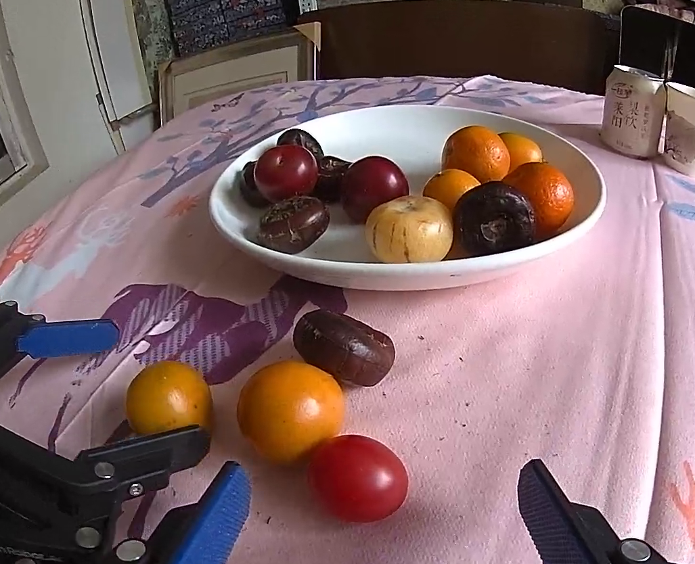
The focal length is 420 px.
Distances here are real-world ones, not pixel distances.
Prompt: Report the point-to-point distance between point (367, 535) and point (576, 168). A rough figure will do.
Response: 26 cm

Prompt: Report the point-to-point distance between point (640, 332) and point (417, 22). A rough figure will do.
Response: 117 cm

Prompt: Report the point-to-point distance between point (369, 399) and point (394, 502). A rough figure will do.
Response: 5 cm

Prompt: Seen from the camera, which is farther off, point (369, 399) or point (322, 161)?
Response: Point (322, 161)

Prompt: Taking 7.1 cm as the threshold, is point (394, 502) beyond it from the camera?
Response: Yes

